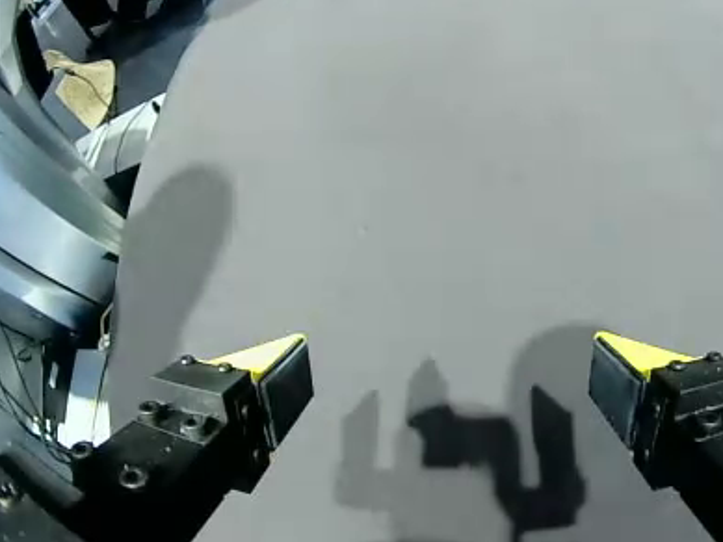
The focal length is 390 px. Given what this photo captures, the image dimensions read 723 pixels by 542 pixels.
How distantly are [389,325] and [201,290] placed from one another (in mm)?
153

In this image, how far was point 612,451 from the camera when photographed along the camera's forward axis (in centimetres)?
16.8

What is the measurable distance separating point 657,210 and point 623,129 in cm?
7.1

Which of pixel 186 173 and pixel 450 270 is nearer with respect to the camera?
pixel 450 270

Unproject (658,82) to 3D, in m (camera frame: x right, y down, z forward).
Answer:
(0.237, -0.148, 0.224)

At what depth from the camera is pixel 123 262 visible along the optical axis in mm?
337

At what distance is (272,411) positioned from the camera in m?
0.096

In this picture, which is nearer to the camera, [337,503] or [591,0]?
[337,503]

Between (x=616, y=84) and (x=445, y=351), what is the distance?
0.804 feet

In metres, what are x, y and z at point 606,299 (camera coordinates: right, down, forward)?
(0.139, 0.022, 0.197)

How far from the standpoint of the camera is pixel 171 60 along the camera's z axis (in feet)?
5.841

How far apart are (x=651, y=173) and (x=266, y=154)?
0.301m

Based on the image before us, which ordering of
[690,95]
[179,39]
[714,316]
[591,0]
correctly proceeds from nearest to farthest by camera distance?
1. [714,316]
2. [690,95]
3. [591,0]
4. [179,39]

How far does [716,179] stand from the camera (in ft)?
0.613

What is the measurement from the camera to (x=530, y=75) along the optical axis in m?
0.266

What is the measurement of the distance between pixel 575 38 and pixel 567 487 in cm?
35.1

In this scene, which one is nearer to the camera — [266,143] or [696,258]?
[696,258]

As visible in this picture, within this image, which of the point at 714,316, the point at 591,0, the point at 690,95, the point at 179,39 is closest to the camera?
the point at 714,316

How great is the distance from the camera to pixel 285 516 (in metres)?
0.215

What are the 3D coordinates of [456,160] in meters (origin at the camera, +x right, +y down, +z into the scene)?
(0.065, -0.077, 0.260)

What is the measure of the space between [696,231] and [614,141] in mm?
88

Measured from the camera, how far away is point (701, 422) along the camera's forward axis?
0.177 feet

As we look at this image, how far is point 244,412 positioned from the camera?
0.278 feet
